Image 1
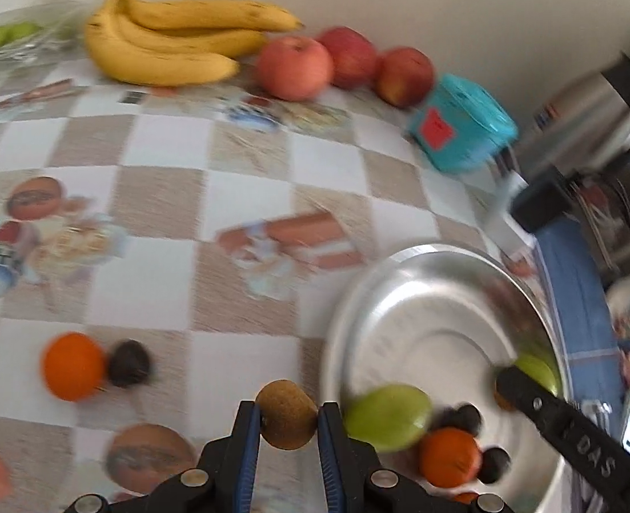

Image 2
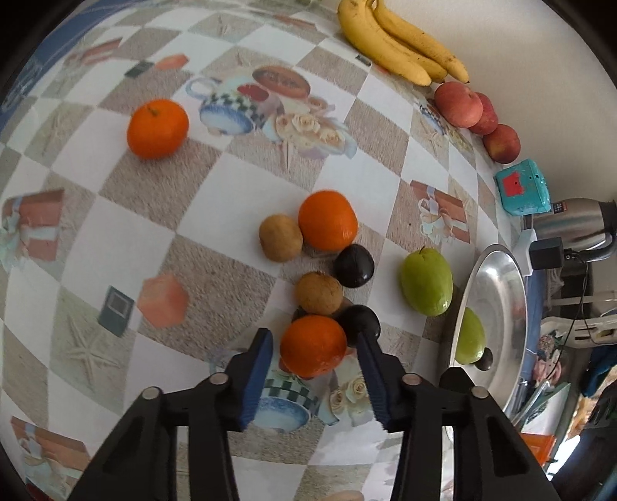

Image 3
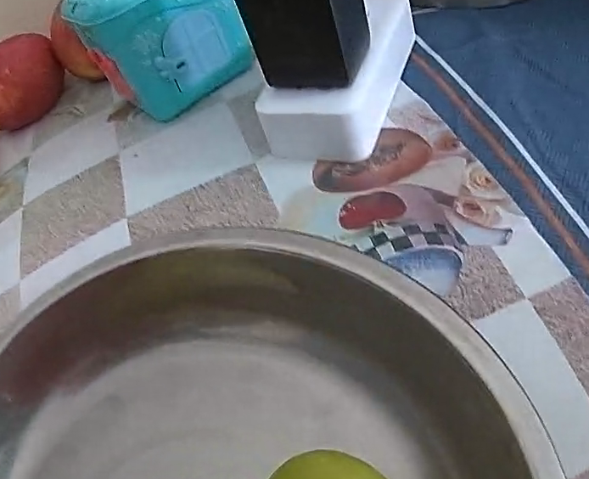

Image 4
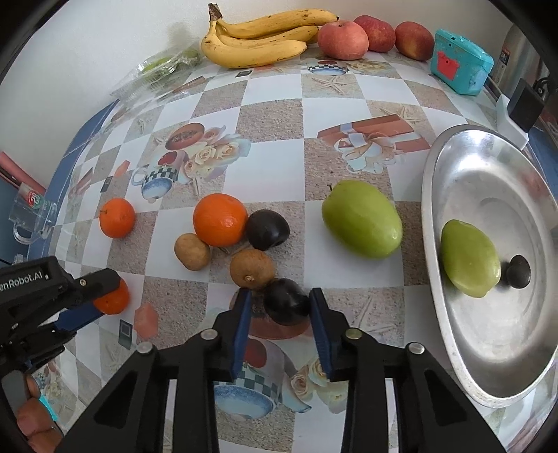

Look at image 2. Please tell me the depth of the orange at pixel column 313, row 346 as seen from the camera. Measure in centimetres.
11.2 cm
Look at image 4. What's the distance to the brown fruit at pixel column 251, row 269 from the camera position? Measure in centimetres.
12.1 cm
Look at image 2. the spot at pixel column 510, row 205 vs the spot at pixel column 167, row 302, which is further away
the spot at pixel column 510, row 205
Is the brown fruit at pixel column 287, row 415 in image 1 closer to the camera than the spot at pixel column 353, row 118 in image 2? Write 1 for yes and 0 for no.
1
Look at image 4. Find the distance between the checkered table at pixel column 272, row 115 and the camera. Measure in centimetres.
18.2 cm
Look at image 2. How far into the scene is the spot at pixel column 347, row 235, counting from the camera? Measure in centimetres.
12.8 cm
